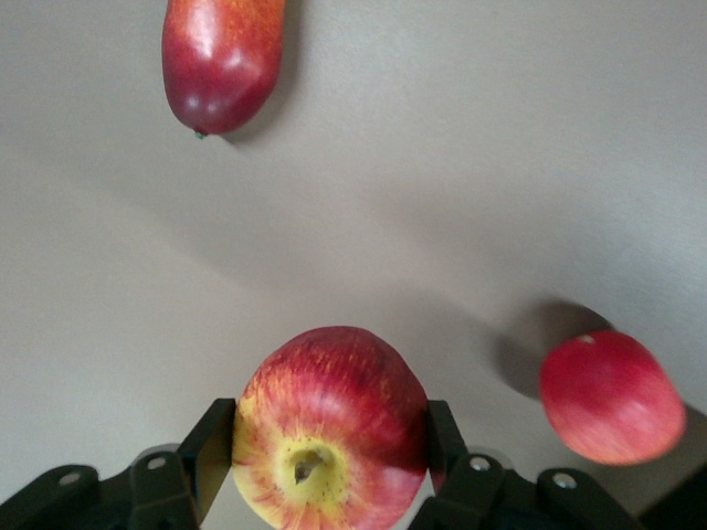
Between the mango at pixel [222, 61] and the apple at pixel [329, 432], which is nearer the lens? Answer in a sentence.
I'd say the apple.
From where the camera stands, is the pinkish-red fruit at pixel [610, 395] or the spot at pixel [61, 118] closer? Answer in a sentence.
The nearer one is the pinkish-red fruit at pixel [610, 395].
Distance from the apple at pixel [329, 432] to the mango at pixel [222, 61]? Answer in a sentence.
My estimate is 20.1 centimeters.
